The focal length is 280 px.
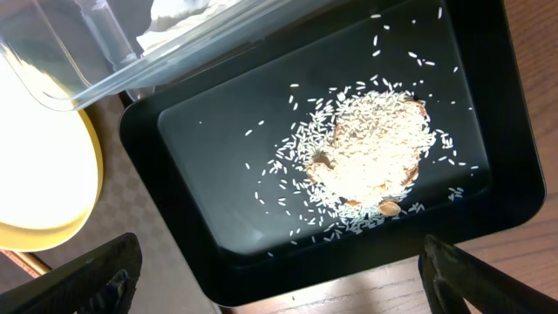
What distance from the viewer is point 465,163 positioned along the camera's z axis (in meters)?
0.232

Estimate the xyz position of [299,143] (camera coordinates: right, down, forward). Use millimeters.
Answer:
(20, -10, 240)

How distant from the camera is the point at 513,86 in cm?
18.9

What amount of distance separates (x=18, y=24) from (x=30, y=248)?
20.6 centimetres

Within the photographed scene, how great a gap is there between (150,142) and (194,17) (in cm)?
10.8

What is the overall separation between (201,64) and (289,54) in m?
0.069

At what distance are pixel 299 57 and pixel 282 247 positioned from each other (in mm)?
171

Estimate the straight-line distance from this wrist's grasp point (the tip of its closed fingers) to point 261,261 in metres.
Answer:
0.192

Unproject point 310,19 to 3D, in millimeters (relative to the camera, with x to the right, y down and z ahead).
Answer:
(26, -101, 209)

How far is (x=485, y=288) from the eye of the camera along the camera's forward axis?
0.066 m

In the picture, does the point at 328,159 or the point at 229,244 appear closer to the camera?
the point at 328,159

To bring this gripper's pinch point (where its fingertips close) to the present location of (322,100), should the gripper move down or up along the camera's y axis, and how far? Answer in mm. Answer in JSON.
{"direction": "up", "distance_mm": 80}

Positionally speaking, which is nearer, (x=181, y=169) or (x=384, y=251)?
(x=384, y=251)

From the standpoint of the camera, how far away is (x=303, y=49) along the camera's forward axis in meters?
0.222

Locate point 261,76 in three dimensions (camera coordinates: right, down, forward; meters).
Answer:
(-0.012, -0.065, 0.230)

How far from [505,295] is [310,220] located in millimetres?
200

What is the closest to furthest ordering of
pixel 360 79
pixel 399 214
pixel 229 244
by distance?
pixel 360 79 < pixel 399 214 < pixel 229 244

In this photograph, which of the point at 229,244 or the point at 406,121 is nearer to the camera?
the point at 406,121

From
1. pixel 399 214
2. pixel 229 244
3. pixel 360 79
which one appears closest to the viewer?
pixel 360 79

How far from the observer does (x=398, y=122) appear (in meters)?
0.224

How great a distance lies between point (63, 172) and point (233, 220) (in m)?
0.171

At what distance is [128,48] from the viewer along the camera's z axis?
0.233 meters

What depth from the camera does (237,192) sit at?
0.847 ft

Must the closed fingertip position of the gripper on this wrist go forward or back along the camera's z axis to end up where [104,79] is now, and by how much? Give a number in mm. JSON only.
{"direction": "forward", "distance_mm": 48}

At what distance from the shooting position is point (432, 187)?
9.45 inches

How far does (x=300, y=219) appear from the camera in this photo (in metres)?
0.259

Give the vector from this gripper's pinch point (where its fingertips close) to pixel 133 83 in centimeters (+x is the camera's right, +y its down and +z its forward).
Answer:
(-7.8, -7.5, 6.0)
